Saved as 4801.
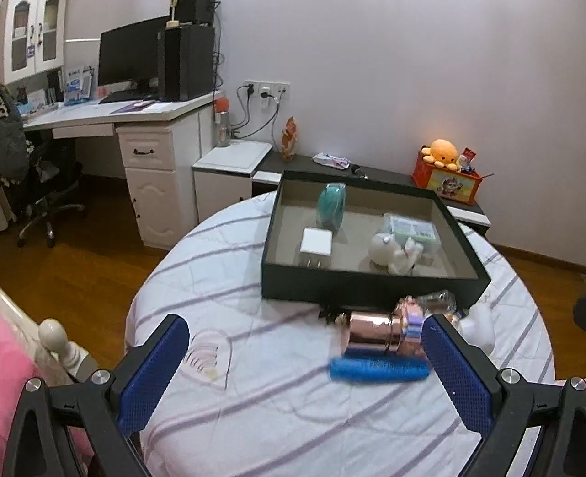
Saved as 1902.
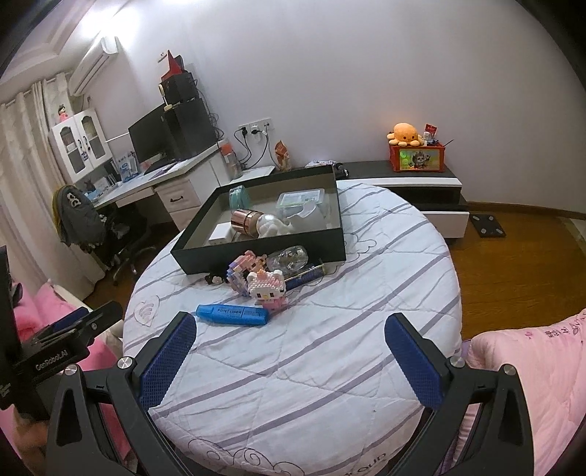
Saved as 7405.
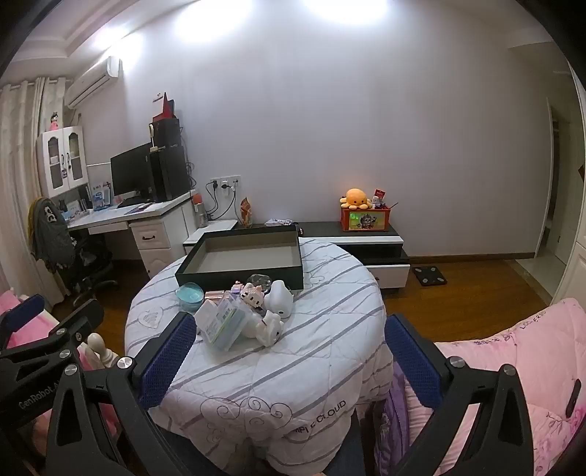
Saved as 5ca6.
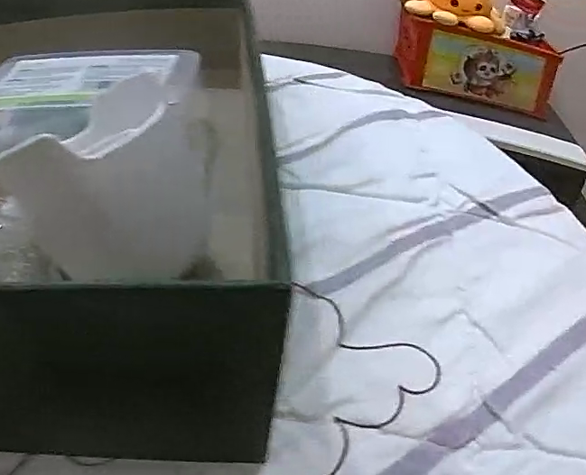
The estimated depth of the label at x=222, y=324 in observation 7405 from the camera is three hundred seventeen millimetres.
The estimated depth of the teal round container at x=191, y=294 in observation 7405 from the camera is four hundred twenty-two millimetres.
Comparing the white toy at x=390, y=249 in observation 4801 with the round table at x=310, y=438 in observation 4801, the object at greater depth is the white toy.
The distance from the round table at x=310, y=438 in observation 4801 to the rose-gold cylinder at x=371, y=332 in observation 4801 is one hundred twelve millimetres.
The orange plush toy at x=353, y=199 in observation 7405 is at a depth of one thousand four hundred sixteen millimetres.
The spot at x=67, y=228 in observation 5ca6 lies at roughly one hundred twenty-three millimetres from the camera.
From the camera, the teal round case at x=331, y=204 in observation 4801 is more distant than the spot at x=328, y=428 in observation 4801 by two hundred one millimetres.
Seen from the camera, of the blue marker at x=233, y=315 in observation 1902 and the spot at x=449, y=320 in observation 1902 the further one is the blue marker at x=233, y=315 in observation 1902.
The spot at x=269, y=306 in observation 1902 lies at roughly two hundred seventy-two millimetres from the camera.
